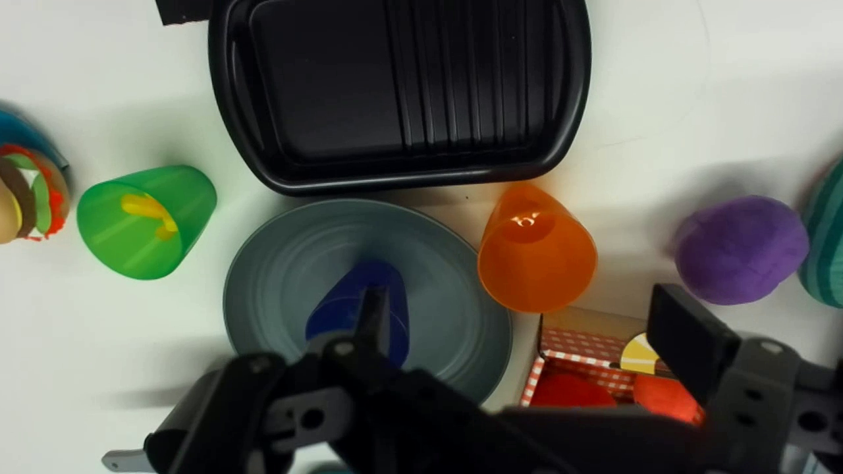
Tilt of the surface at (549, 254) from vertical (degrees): 9°
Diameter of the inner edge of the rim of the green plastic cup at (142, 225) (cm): 7.4 cm
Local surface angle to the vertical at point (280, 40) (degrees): 88°
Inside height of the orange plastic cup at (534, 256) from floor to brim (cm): 7.5 cm
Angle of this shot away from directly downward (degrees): 27°
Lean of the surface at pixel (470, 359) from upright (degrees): 66°
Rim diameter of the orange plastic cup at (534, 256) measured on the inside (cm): 6.8 cm
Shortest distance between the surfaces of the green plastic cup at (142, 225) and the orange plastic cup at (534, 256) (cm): 20.5 cm
